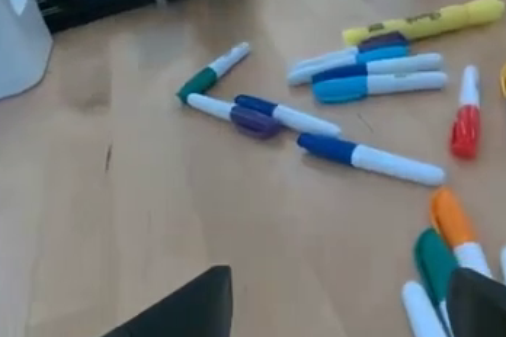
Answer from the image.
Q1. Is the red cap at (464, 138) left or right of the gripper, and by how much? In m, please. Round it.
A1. That's 0.08 m to the right.

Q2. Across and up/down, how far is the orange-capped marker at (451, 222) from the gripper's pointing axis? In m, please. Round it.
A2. Shift 0.06 m to the right and 0.02 m down.

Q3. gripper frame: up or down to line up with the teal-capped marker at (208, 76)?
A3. To aim directly at the teal-capped marker at (208, 76), the end effector must shift, in its own frame, up.

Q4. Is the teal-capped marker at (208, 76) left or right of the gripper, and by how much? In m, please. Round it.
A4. That's 0.08 m to the left.

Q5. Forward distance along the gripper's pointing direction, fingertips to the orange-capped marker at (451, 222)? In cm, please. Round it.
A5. Something like 10 cm.

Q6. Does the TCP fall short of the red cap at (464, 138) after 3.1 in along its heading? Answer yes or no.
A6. Yes.

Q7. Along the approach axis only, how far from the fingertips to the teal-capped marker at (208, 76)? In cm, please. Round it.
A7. Roughly 28 cm ahead of the tips.

